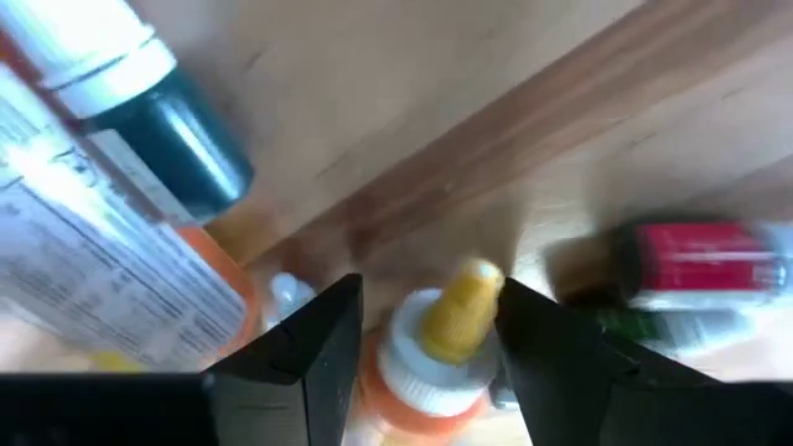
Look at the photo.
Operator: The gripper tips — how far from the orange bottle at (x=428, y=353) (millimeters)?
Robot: 18 millimeters
